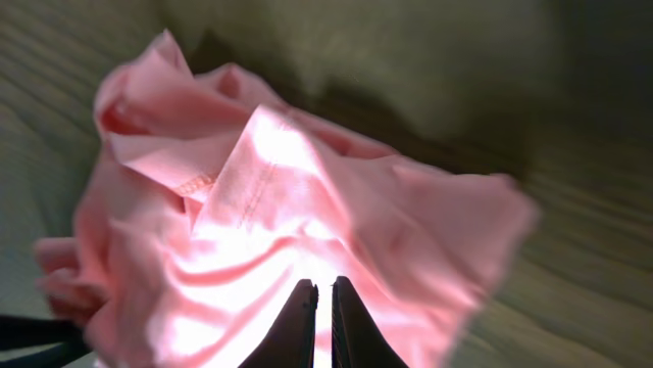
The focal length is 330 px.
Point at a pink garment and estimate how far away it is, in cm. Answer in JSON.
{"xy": [246, 199], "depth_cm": 14.7}
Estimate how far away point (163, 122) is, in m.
0.167
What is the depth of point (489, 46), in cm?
15.7
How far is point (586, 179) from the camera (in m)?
0.151
